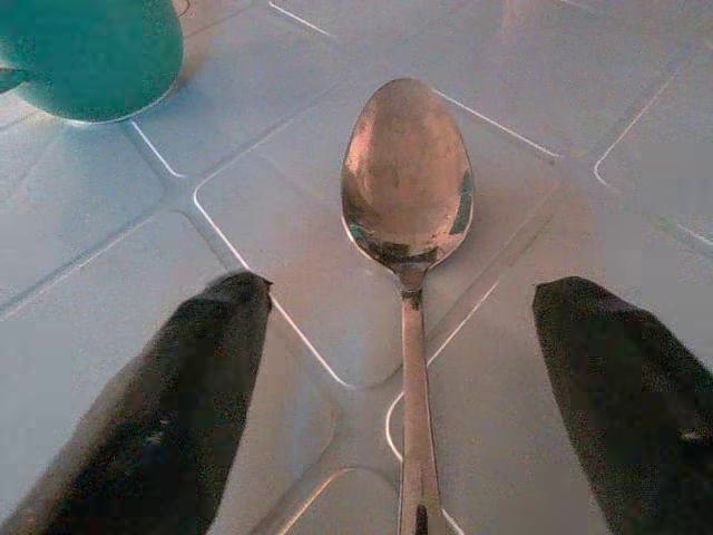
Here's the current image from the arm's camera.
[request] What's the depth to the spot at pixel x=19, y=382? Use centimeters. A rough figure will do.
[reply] About 12 cm from the camera.
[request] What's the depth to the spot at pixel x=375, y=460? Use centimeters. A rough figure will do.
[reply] About 10 cm from the camera.
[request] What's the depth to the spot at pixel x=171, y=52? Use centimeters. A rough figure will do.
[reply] About 18 cm from the camera.
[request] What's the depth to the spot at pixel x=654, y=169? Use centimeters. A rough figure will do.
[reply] About 15 cm from the camera.
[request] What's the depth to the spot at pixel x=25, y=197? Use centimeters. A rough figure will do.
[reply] About 17 cm from the camera.
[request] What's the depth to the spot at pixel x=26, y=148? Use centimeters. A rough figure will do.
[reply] About 19 cm from the camera.
